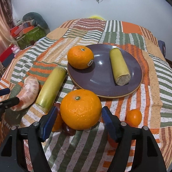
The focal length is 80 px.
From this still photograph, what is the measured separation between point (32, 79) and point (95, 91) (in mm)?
164

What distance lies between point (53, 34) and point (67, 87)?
381 millimetres

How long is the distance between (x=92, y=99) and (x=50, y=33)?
0.465 m

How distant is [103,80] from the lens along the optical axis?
7.14 inches

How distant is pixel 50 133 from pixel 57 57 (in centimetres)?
21.9

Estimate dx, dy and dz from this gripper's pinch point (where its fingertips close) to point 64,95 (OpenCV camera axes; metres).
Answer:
(-0.038, -0.019, 0.044)

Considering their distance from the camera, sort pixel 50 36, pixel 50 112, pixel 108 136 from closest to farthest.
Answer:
pixel 50 112
pixel 108 136
pixel 50 36

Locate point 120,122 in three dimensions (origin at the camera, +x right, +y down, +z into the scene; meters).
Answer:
(0.037, 0.039, 0.076)

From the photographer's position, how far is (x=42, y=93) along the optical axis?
0.148 metres

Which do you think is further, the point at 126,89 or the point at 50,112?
the point at 126,89

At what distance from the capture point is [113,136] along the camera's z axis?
0.218 feet

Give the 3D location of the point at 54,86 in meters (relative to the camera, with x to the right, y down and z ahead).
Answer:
(-0.064, 0.001, 0.162)

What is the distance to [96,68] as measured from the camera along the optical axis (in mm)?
202

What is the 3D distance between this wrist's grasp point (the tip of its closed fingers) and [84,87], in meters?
0.048

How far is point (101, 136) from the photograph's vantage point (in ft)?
0.398

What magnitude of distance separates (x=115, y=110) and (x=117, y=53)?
0.431 feet

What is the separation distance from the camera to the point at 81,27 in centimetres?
38.0

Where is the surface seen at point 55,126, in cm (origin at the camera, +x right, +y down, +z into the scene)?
(-4.9, 6.6, 11.4)

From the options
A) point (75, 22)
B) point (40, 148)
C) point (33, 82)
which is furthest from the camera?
point (75, 22)

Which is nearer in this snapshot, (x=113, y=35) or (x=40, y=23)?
(x=113, y=35)

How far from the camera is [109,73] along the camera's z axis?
7.50 inches

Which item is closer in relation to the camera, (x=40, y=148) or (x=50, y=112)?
(x=40, y=148)

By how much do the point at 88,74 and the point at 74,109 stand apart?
0.365 feet

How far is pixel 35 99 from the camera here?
170 millimetres

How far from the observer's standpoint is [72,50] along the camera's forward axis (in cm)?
17.6

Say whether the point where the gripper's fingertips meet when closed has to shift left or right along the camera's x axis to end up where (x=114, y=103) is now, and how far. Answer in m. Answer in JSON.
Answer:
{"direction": "right", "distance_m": 0.065}

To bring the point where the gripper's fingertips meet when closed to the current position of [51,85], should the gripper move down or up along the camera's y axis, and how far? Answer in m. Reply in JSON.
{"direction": "up", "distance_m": 0.041}
